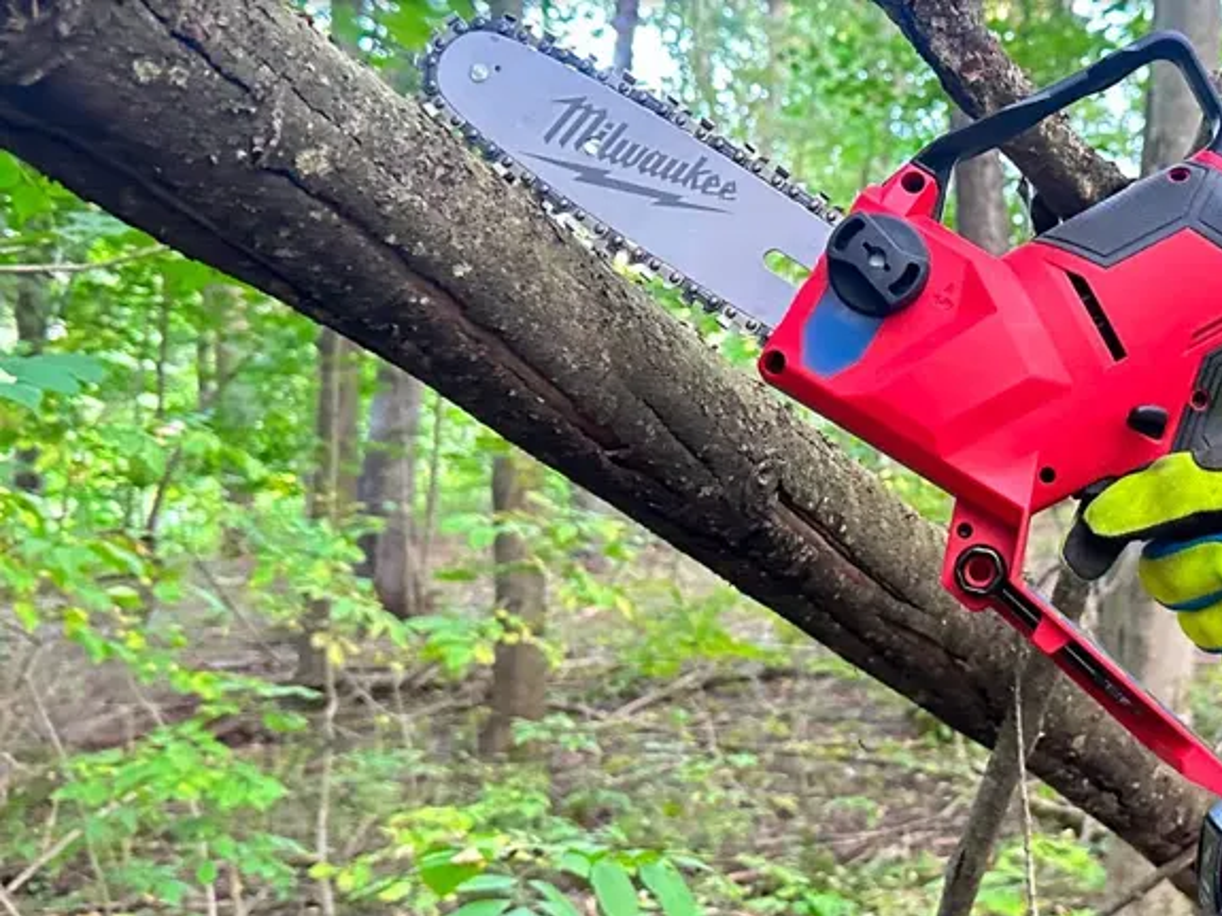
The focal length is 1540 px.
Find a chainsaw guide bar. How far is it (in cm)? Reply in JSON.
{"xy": [628, 166], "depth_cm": 73.6}
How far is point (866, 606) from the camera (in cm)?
78.9
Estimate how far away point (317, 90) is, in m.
0.543
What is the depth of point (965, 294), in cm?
63.1
